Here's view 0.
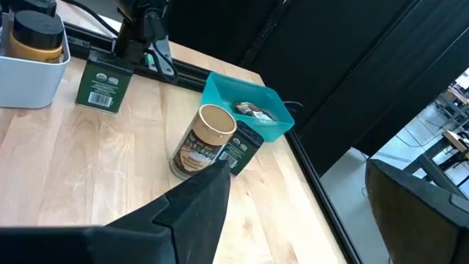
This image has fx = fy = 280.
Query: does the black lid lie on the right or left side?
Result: Left
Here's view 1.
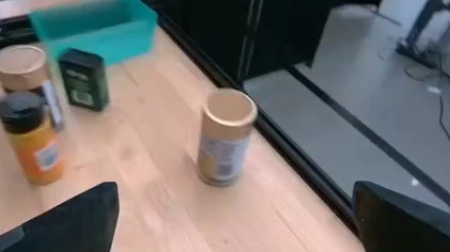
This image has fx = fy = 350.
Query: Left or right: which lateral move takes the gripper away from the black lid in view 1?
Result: Right
